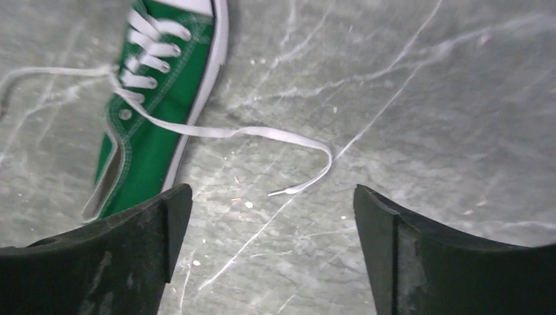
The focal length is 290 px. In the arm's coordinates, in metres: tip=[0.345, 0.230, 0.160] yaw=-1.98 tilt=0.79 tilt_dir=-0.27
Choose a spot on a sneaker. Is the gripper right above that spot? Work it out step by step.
Sneaker: pixel (162, 77)
Spot straight below the gripper: (296, 162)
Gap right in the picture ≈ -0.114 m
Gap up in the picture ≈ 0.078 m
Picture right, in the arm's axes = (cos(yaw), sin(yaw)) = (cos(-1.98), sin(-1.98)) = (-0.398, -0.917)
Picture up, in the arm's axes = (-sin(yaw), cos(yaw)) = (0.917, -0.398)
Move = gap right × picture right + gap up × picture up = -0.114 × (-0.398, -0.917) + 0.078 × (0.917, -0.398) = (0.117, 0.073) m
Target = tip + move = (0.345, 0.230) + (0.117, 0.073) = (0.462, 0.303) m
Distance to move = √(0.117² + 0.073²) = 0.138 m
Lined up (within 0.02 m)? 0.138 ≥ 0.02, so no
